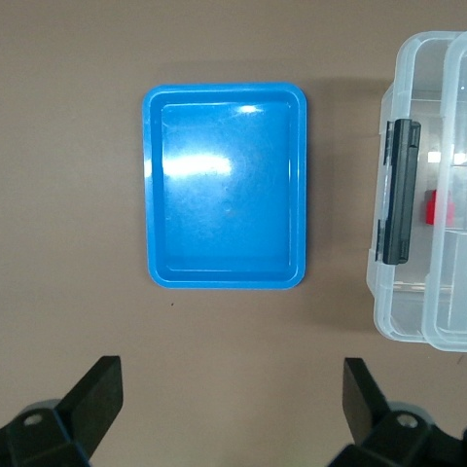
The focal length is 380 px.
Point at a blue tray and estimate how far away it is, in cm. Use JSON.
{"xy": [226, 167], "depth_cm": 63.7}
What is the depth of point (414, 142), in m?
0.461
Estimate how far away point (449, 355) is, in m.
0.662
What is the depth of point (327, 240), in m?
0.646
